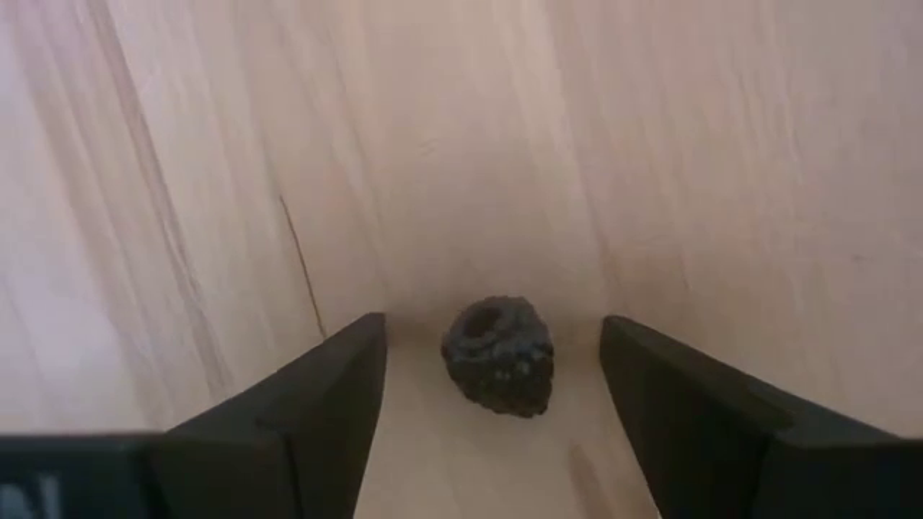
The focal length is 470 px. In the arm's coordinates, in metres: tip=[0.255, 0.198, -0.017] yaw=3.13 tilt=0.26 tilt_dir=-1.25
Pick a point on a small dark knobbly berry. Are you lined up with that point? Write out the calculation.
Small dark knobbly berry: at (496, 355)
Where the gripper would land: (505, 335)
Gap right in the image ~ -0.002 m
Gap up in the image ~ 0.001 m
Image right, in the arm's axes = (cos(yaw), sin(yaw)) = (cos(3.13), sin(3.13)) = (-1.000, 0.012)
Image up, in the arm's axes = (-sin(yaw), cos(yaw)) = (-0.012, -1.000)
Move = gap right * image right + gap up * image up = -0.002 * (-1.000, 0.012) + 0.001 * (-0.012, -1.000) = (0.002, -0.001) m
New position = tip + move = (0.255, 0.198) + (0.002, -0.001) = (0.257, 0.197) m
Distance to move = sqrt(0.002**2 + (-0.001)**2) = 0.002 m
Lined up (within 0.02 m)? 0.002 < 0.02, so yes
